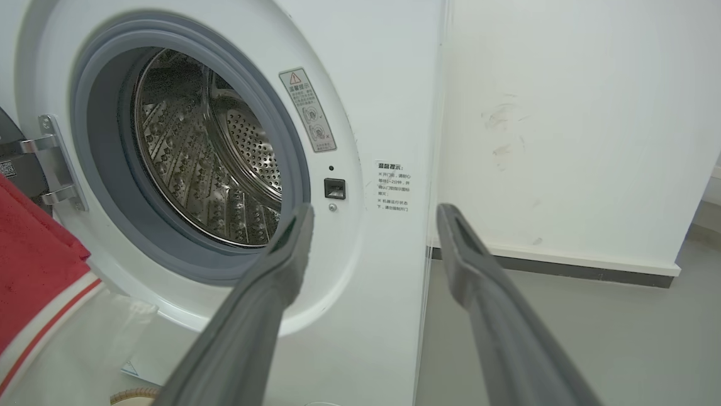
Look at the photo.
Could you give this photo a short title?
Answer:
Gripper facing an open washer
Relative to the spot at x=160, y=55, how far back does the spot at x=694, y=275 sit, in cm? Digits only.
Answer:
45.0
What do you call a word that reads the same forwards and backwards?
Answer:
A palindrome
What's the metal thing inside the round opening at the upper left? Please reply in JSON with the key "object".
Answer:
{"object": "washing machine drum"}
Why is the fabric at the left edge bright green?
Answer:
It isn't green; the fabric at the left edge is red.
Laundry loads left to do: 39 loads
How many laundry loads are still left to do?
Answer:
There are 39 loads left to do.
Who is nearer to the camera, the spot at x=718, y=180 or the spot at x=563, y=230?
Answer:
spot at x=563, y=230
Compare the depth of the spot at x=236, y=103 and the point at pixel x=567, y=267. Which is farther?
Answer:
point at pixel x=567, y=267
